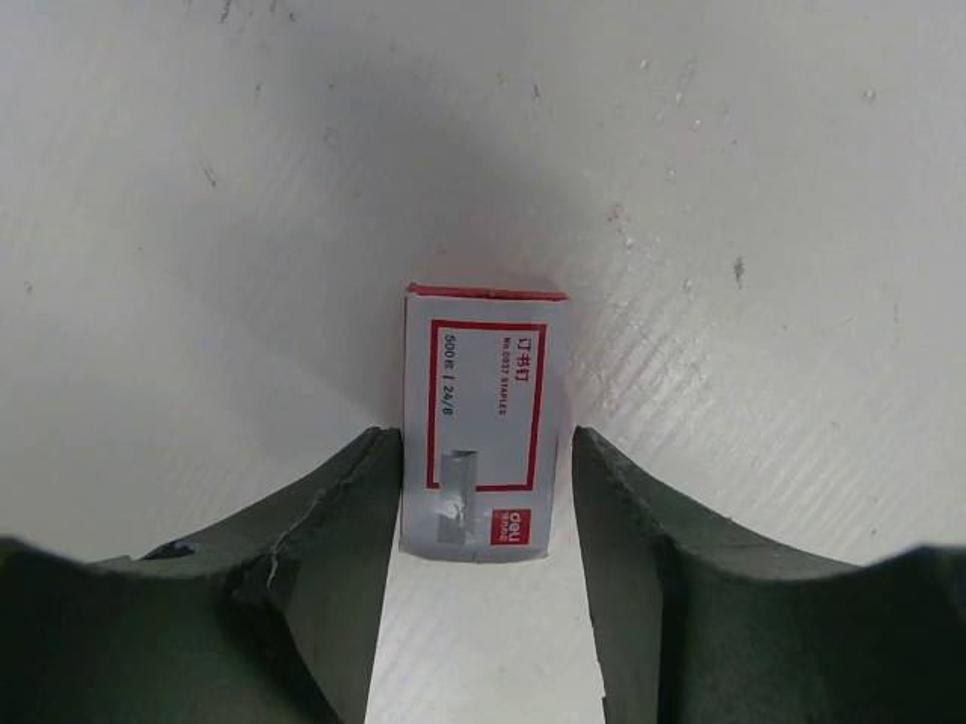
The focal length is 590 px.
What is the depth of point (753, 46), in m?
0.13
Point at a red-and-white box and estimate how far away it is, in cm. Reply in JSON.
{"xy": [485, 347], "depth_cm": 13.6}
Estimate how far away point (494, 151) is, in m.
0.14
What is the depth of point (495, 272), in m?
0.14
